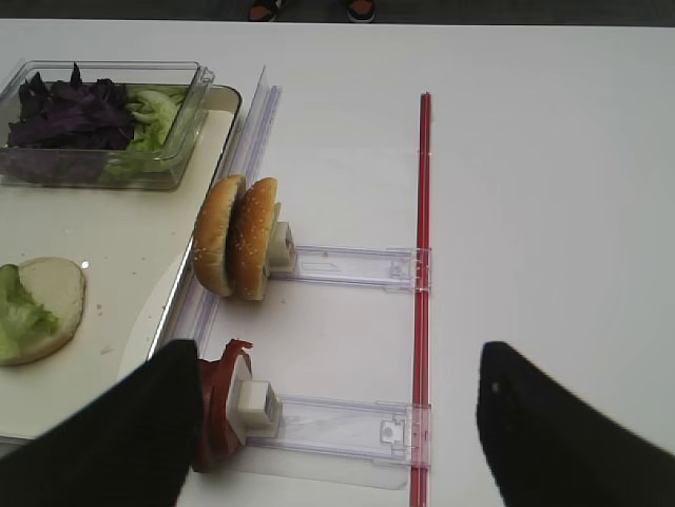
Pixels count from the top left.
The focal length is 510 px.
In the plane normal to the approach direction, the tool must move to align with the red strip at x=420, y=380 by 6 cm to the right and 15 cm down.
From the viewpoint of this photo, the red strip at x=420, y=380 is 36 cm away.
